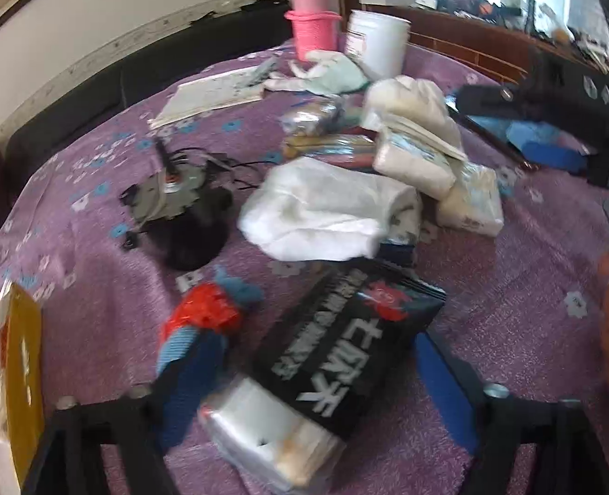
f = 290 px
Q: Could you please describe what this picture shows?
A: Blue-padded gripper fingers are positioned around a package with white Chinese characters, with a black motor-like device, white cloth, several packets and containers spread over a purple flowered cloth.
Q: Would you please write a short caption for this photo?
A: A robot gripper hovers near a black and clear package on a cluttered purple floral cloth.
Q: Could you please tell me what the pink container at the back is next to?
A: A white bucket
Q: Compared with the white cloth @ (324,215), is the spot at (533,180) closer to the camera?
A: no
